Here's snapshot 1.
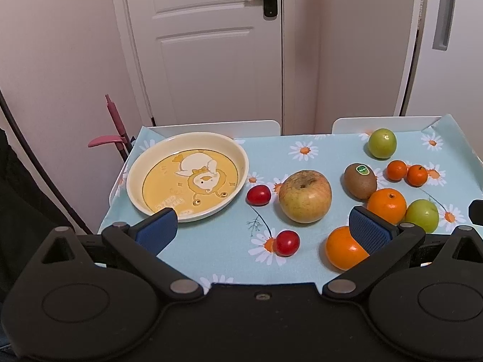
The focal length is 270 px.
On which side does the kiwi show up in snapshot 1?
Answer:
Right
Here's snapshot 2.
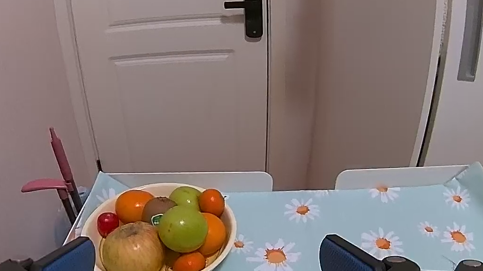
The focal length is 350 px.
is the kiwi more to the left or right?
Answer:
Left
